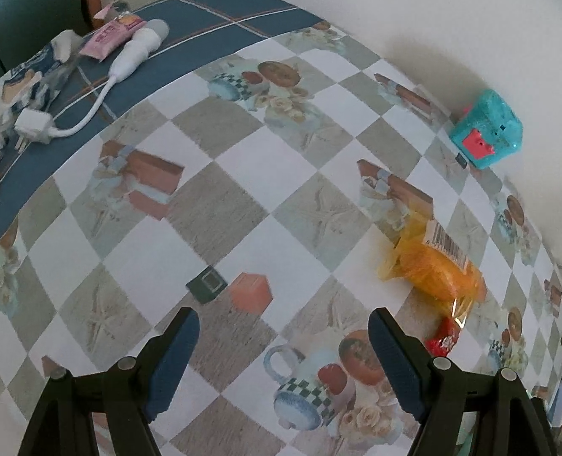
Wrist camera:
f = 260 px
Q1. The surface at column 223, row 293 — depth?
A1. 17.4 centimeters.

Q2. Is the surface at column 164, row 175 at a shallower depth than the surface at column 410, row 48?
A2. Yes.

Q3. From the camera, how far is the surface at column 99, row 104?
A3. 20.1 centimeters.

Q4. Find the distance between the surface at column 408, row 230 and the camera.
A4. 18.5 centimeters.

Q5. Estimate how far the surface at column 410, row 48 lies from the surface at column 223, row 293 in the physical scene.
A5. 41.3 centimeters.

